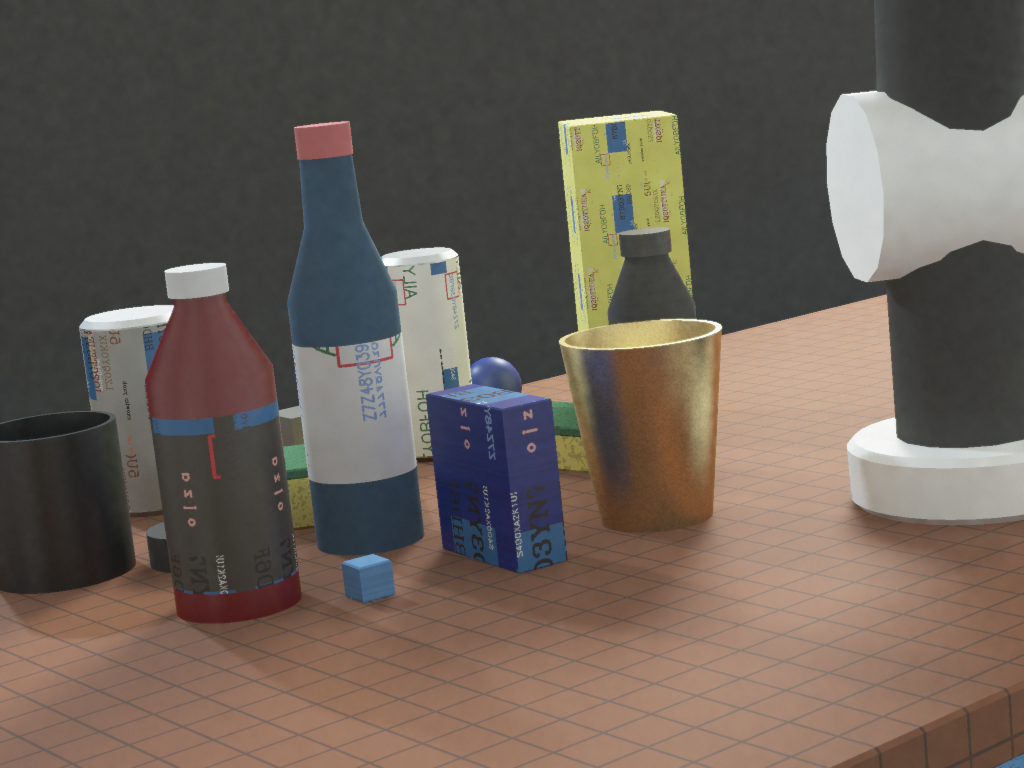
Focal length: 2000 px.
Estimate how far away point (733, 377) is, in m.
1.475
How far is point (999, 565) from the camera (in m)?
0.945
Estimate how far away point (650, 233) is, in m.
1.150
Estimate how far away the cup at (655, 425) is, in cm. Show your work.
Physical size ≈ 7.3 cm
Opposite edges: (580, 431), (716, 421)
Apparent size = √((716 − 580)² + (431 − 421)²) = 136 px
Distance = focal length × physical size / apparent size = 2000 × 7.3 / 136 = 107.4 cm
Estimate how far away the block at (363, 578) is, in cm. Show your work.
Physical size ≈ 2.4 cm
Opposite edges: (344, 581), (392, 575)
Apparent size = √((392 − 344)² + (581 − 575)²) = 48 px
Distance = focal length × physical size / apparent size = 2000 × 2.4 / 48 = 100.0 cm
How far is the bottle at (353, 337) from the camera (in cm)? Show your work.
Physical size ≈ 5.9 cm
Opposite edges: (292, 345), (401, 332)
Apparent size = √((401 − 292)² + (345 − 332)²) = 110 px
Distance = focal length × physical size / apparent size = 2000 × 5.9 / 110 = 107.3 cm
